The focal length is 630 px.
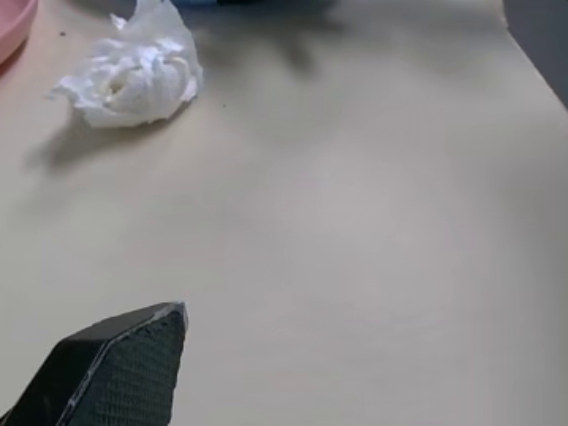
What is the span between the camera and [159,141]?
0.301 m

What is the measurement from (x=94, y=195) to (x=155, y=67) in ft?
0.219

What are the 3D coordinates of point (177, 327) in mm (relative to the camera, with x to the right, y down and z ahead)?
(-17, 18, 99)

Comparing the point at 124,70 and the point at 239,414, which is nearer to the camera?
the point at 239,414

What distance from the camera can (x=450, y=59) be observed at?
33.3cm

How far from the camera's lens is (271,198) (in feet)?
0.868

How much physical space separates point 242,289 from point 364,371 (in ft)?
0.186

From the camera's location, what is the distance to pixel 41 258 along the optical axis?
252 mm

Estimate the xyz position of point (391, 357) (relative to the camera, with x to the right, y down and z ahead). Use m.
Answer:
(0.036, 0.048, 0.201)

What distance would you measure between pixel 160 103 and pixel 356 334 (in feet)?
0.519

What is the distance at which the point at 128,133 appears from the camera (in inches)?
12.15

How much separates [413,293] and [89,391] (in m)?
0.165

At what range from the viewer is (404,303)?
217mm

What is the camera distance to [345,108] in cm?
30.7

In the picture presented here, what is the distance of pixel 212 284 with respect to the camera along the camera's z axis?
0.763 feet

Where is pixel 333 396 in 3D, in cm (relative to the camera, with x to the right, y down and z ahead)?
(1.6, 5.8, 19.2)

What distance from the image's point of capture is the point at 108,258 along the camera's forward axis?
24.9 centimetres

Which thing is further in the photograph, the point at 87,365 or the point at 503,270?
the point at 503,270

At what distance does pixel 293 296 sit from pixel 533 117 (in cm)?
15.4

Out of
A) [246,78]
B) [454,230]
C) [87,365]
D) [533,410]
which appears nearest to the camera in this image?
[87,365]

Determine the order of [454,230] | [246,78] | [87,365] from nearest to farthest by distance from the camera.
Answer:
[87,365]
[454,230]
[246,78]

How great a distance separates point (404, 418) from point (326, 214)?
9.6 cm

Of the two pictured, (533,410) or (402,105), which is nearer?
(533,410)
